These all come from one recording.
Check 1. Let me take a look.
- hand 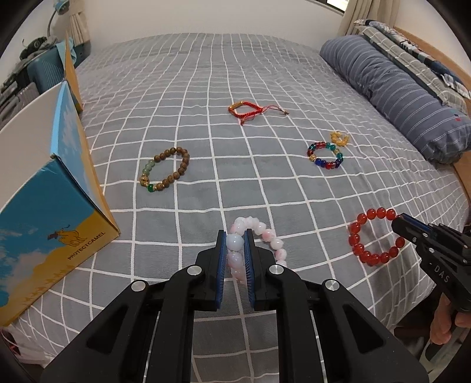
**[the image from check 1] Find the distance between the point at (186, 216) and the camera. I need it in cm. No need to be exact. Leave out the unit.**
18

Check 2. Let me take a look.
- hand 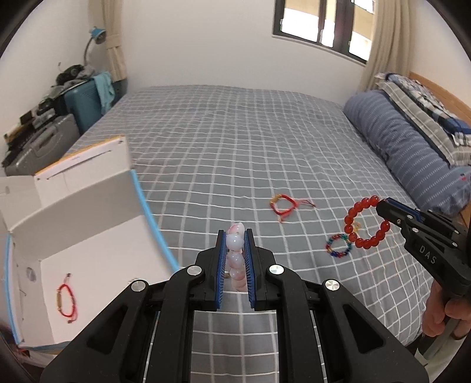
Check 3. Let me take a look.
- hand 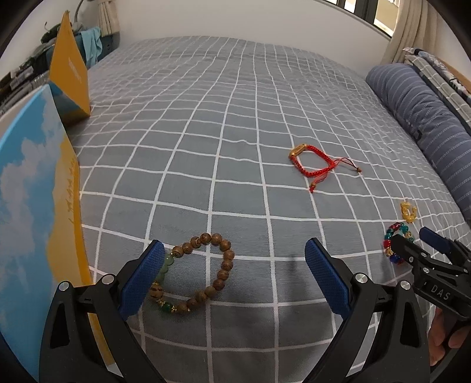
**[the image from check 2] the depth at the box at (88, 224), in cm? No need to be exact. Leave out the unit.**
27

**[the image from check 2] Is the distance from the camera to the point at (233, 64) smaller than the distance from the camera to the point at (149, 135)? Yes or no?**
No

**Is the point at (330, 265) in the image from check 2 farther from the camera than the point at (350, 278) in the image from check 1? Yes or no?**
Yes

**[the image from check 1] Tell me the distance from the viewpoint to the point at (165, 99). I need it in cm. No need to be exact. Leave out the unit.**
32

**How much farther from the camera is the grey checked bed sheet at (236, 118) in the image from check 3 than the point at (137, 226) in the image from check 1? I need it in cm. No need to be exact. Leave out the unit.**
10

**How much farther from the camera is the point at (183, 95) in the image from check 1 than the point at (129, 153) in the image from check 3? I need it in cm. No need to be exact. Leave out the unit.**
15

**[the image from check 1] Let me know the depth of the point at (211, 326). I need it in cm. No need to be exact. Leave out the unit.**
12

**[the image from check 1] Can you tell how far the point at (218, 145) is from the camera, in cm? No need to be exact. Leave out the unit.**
24

